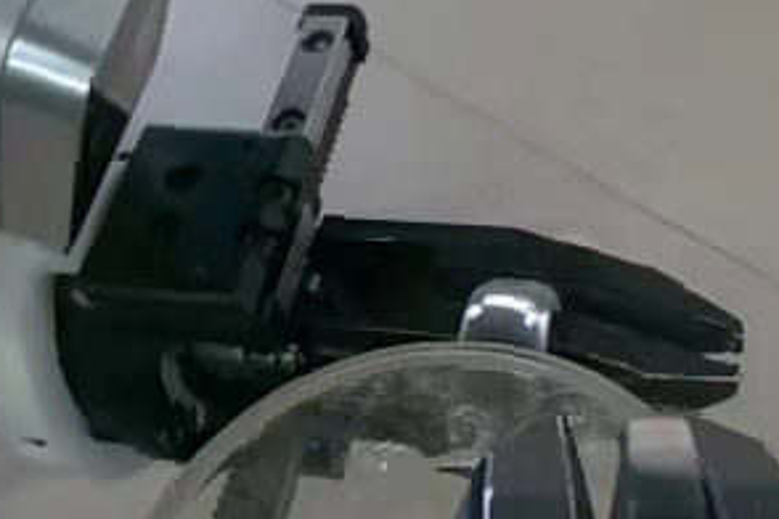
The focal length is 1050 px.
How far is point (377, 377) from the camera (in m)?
0.150
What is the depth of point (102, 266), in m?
0.158
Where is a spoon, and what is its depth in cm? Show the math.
Location: (510, 313)
Opposite edges: (467, 307), (551, 318)
Apparent span = sqrt((551 - 467)^2 + (318 - 307)^2) = 85 px
Real span: about 1.4 cm
Distance from the camera = focal length * real span / apparent span = 1050 * 1.4 / 85 = 17.3 cm
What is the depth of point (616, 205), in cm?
33.8
